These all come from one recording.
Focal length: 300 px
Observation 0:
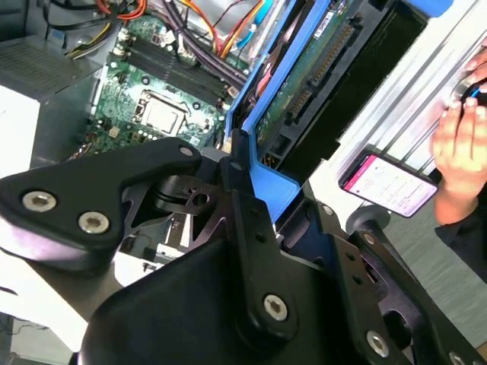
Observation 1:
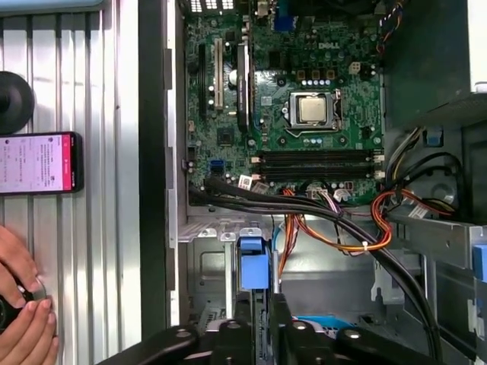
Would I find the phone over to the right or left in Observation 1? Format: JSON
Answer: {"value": "left"}
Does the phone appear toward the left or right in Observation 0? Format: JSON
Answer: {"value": "right"}
